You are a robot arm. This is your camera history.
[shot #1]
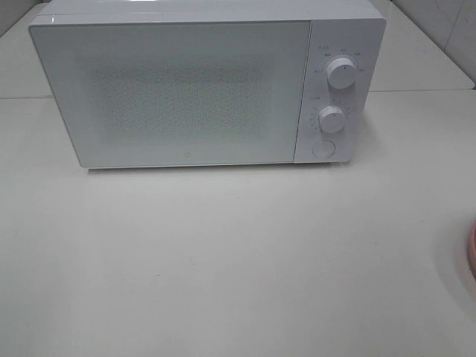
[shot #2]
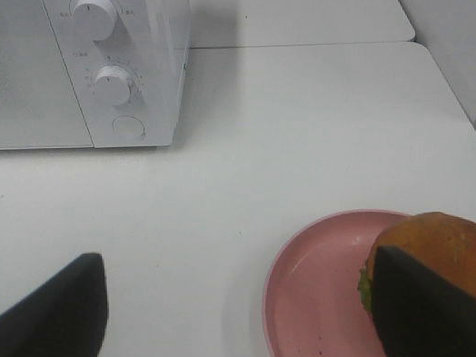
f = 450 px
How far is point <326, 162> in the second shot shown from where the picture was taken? about 20.4 inches
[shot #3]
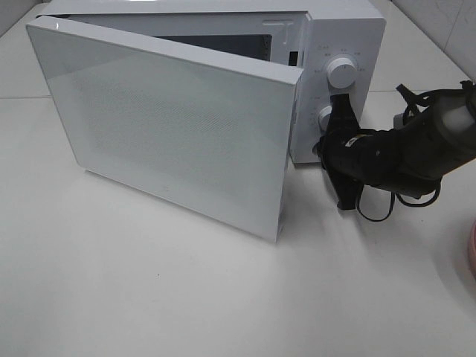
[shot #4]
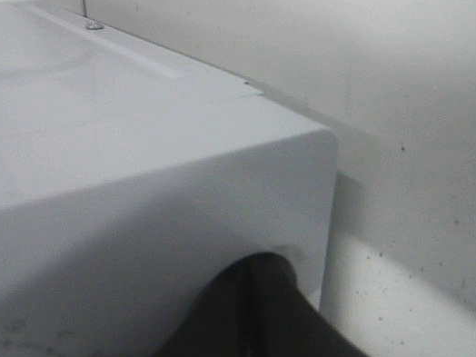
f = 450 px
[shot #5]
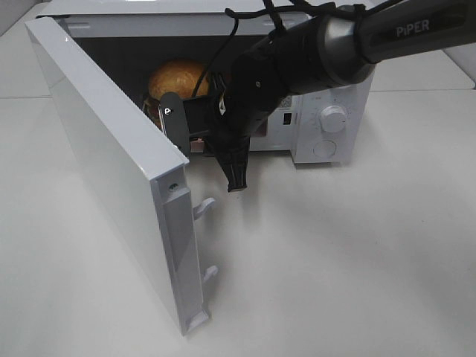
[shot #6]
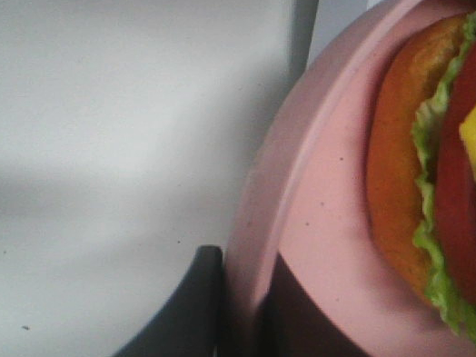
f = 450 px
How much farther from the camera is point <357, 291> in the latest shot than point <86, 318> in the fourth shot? 2.9 inches
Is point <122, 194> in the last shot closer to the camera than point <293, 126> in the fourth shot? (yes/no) no
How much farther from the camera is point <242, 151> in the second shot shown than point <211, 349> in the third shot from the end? 18.1 inches
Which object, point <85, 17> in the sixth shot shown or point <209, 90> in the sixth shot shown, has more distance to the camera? point <209, 90> in the sixth shot shown
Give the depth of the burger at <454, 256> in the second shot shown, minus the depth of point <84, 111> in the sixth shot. 5.1 inches
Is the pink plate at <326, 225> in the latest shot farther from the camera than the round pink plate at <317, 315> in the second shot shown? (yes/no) no
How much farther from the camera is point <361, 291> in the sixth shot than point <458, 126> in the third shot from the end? 2.2 inches
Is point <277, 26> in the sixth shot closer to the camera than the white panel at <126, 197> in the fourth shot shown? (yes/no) no
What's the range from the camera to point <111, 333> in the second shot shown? about 15.0 inches
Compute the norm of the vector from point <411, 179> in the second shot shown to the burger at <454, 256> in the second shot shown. about 8.4 inches
